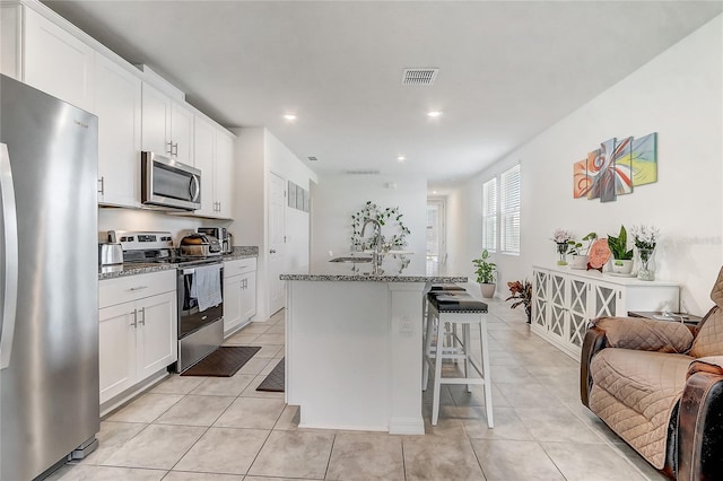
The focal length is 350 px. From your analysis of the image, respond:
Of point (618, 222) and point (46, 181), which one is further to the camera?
point (618, 222)

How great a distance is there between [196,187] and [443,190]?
8.25 meters

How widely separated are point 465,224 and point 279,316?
6.02 m

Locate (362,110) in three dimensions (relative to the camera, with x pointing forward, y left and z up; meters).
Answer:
(3.88, -0.01, 1.44)

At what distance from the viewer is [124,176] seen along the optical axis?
2.63 metres

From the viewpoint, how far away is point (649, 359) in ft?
6.07

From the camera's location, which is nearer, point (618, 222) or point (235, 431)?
point (235, 431)

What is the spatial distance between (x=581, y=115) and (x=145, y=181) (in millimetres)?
4291

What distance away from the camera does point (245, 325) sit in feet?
14.3

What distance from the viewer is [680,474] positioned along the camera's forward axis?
1.43 m

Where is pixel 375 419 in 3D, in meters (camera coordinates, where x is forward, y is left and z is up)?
(2.07, -0.08, -1.06)

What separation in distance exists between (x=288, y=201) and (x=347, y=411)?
165 inches

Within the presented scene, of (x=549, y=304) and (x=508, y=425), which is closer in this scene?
(x=508, y=425)

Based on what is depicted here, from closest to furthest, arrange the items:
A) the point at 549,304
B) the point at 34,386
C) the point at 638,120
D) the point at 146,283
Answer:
the point at 34,386
the point at 146,283
the point at 638,120
the point at 549,304

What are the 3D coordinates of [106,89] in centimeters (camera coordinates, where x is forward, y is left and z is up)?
(243, 177, 105)

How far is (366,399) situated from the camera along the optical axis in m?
2.08

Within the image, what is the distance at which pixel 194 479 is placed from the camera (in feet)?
5.40

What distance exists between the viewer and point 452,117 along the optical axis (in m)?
4.08

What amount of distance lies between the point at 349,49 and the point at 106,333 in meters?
2.51

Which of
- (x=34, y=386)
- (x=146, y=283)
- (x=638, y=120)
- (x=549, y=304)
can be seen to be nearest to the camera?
(x=34, y=386)

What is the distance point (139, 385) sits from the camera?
2525 mm

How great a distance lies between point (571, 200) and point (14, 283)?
4667 mm

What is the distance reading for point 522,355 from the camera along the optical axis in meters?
3.41
